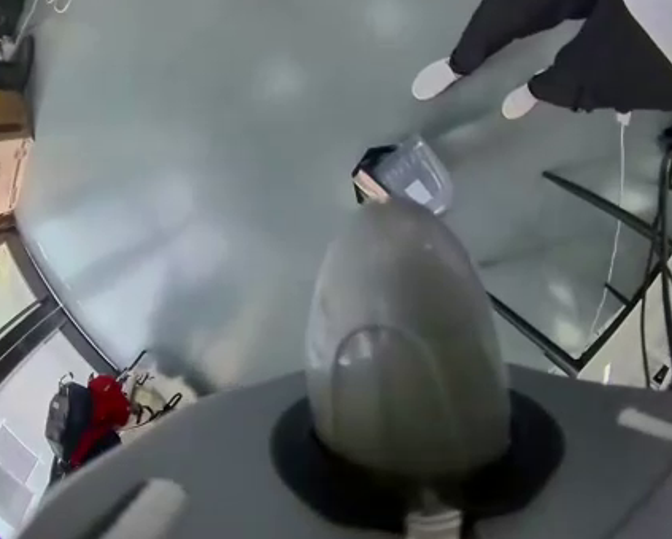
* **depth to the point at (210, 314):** 122 centimeters
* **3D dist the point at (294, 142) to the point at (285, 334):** 88 centimeters
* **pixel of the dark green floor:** (237, 97)
